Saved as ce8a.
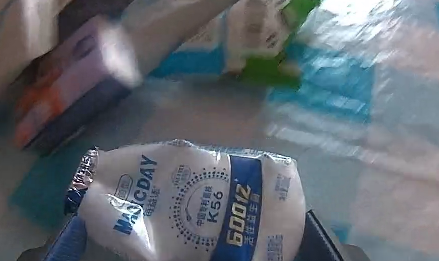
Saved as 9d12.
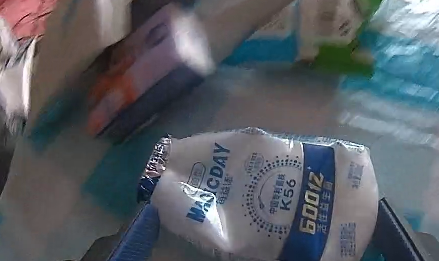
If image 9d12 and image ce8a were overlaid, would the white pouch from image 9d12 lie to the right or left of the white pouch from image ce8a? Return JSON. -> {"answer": "right"}
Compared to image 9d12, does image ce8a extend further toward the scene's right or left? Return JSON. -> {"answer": "right"}
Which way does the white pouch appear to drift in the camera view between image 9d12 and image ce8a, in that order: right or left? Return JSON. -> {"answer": "left"}
